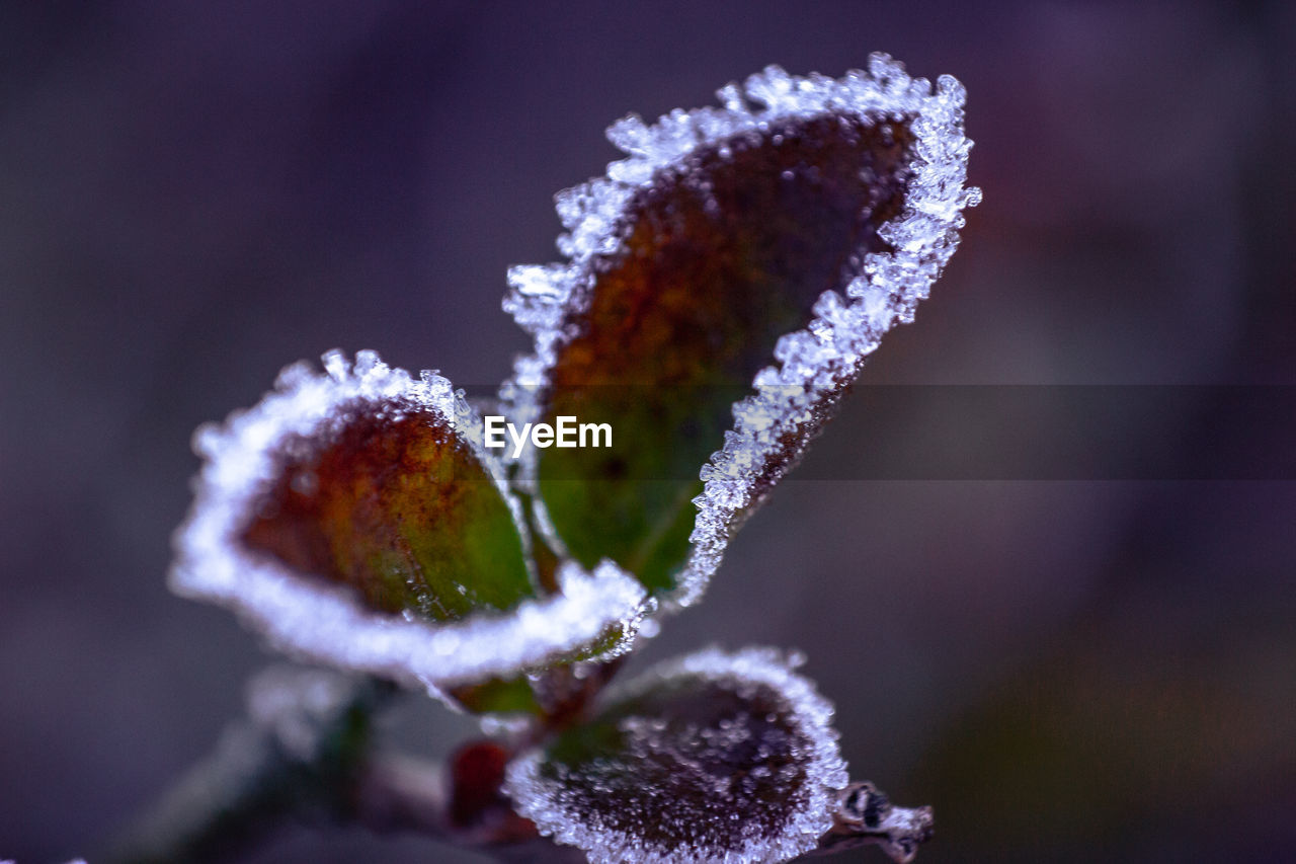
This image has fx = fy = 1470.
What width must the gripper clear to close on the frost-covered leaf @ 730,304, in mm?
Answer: 11mm.
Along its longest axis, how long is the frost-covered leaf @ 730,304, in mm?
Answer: 19mm.
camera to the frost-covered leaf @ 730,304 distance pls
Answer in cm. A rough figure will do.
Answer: 5cm.
